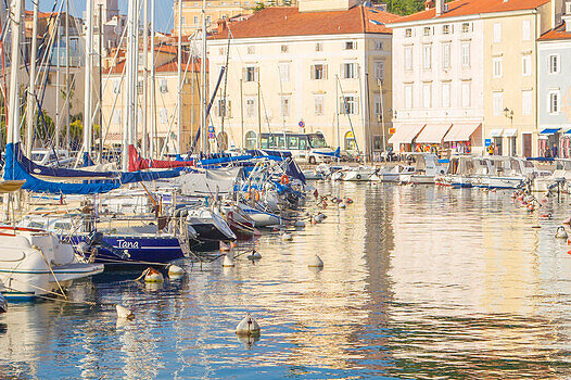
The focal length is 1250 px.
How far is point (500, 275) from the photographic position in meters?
38.4

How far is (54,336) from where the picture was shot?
27897 millimetres

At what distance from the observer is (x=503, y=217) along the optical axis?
202 feet

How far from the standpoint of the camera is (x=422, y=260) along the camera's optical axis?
43303 mm

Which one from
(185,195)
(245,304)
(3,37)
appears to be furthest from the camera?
(185,195)

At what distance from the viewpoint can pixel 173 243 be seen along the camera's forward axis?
1538 inches

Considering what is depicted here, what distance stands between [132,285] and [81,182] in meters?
4.30

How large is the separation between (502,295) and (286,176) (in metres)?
41.1

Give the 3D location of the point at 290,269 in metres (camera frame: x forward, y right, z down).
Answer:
(40.44, 0.16, 2.56)

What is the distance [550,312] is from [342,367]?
28.2 ft

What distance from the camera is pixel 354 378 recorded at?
76.7 feet

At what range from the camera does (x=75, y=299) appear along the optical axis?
109ft

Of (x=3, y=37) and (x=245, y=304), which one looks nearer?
(x=245, y=304)

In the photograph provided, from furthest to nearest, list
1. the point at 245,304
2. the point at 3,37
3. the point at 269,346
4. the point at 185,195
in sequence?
the point at 185,195, the point at 3,37, the point at 245,304, the point at 269,346

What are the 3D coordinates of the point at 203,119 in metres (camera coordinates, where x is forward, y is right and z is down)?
(67.94, -4.43, -3.80)

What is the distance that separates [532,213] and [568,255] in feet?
66.5

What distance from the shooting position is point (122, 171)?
45.3 meters

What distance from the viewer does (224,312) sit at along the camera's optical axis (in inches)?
1239

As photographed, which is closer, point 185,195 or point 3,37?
point 3,37

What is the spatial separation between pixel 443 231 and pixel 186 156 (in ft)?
62.4

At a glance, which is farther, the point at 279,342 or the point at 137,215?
the point at 137,215

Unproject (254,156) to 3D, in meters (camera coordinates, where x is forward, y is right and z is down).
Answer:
(76.22, -1.87, -2.02)

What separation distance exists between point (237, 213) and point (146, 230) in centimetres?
1232
